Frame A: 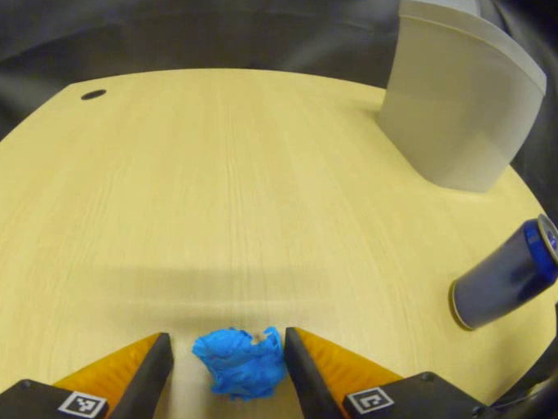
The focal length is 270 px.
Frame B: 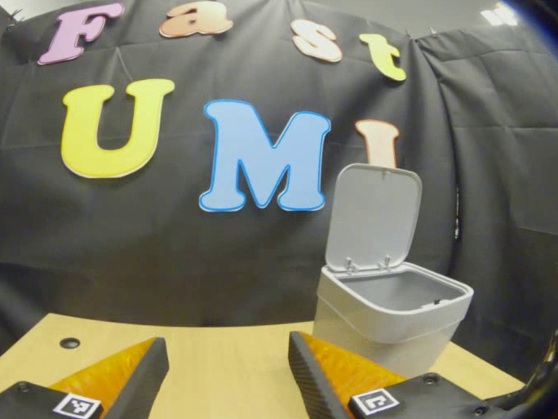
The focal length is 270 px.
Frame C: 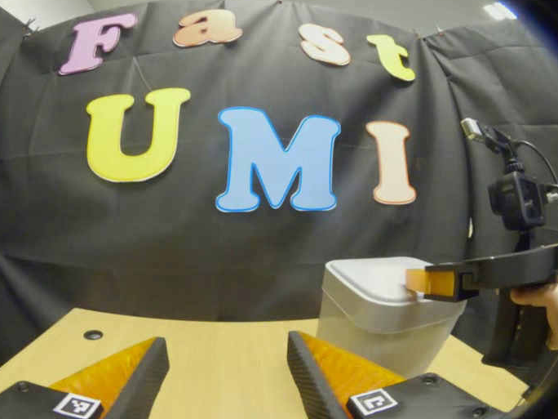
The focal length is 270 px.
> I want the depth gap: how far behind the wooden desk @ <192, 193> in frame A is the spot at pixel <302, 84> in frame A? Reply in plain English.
It's 0.283 m deeper.
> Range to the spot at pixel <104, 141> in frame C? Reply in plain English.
About 0.585 m.
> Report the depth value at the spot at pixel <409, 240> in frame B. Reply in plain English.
The depth is 0.490 m.
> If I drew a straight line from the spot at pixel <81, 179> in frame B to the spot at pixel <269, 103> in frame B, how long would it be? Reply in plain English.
It comes to 0.558 m.
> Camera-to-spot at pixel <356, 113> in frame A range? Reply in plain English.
It's 0.438 m away.
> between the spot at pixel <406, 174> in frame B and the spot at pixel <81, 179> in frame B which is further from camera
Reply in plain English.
The spot at pixel <81, 179> in frame B.
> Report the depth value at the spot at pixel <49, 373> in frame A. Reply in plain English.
About 0.087 m from the camera.
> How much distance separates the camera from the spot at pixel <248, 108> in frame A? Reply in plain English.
The depth is 0.378 m.
